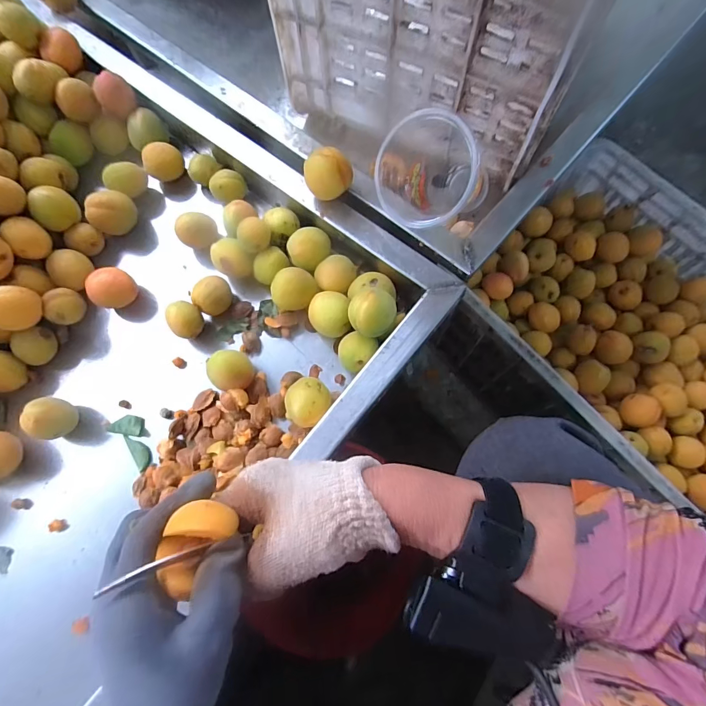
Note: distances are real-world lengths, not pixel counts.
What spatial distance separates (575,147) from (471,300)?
0.207m

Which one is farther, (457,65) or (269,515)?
(457,65)

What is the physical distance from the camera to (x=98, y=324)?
1.401ft

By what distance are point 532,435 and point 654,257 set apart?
483 mm

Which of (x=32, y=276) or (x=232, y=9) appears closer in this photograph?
(x=32, y=276)

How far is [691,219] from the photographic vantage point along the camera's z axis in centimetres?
54.4

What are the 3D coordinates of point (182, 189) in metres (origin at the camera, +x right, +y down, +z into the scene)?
(-0.204, -0.196, 0.467)

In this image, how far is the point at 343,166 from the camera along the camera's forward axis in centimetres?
35.4

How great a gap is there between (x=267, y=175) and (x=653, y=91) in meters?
0.961

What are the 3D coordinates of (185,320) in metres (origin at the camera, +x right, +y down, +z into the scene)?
(-0.163, -0.032, 0.381)

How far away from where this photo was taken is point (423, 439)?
75.6 cm

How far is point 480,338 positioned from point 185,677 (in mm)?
530

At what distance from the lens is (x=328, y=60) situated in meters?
0.390

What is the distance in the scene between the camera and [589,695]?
203mm

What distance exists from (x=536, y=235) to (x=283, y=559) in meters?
0.615

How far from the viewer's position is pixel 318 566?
8.47 inches

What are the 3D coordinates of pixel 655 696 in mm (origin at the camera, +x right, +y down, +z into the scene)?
(144, 164, 186)

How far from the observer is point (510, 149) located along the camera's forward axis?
0.373 metres

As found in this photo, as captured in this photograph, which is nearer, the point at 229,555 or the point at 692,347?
the point at 229,555

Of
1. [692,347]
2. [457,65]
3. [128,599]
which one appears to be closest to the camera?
[128,599]

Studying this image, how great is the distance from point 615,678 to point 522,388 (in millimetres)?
433

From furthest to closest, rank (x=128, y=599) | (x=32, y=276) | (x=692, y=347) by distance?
(x=692, y=347), (x=32, y=276), (x=128, y=599)

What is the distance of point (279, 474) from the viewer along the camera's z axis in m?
0.243
